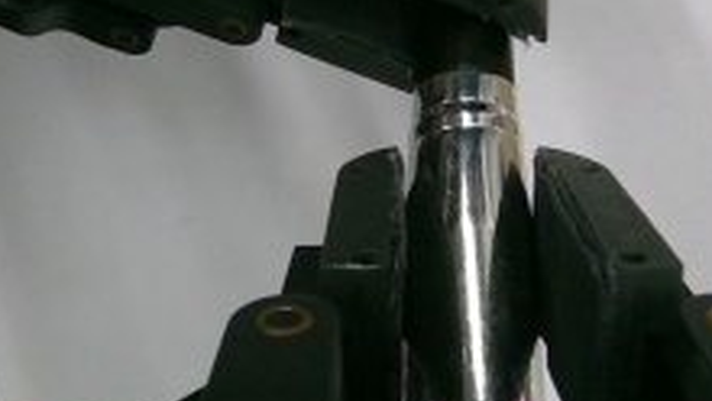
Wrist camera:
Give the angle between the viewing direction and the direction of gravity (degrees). 10
